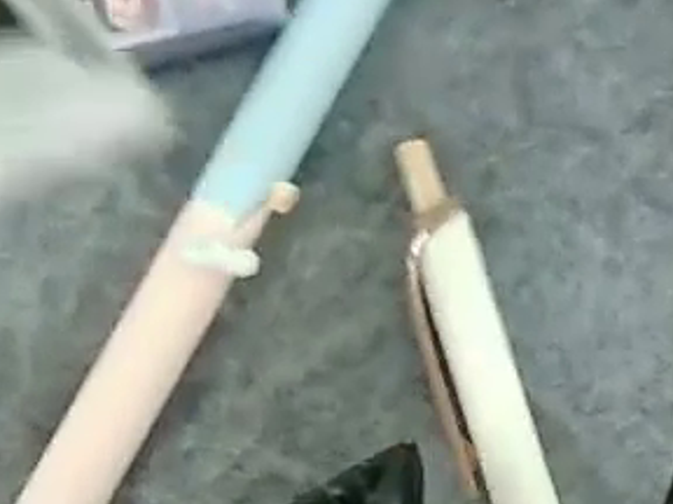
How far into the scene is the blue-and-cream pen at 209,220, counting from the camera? The camera depth at the blue-and-cream pen at 209,220 is 0.177 meters.
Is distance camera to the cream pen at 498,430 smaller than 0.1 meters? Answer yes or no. No.
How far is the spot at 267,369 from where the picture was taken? Seen from the camera, the spot at 267,369 lies at a depth of 0.185 meters.
